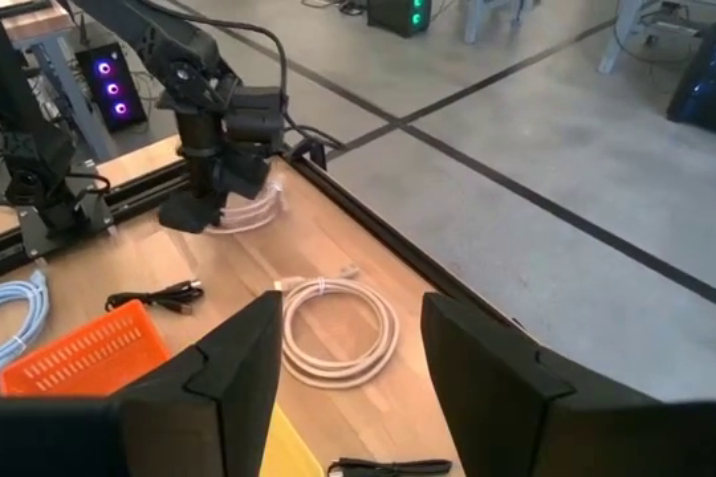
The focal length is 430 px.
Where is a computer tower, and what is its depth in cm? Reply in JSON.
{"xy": [106, 82], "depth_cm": 239.4}
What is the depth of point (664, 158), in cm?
202.9
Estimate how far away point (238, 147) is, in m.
0.557
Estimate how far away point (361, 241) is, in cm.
62.0
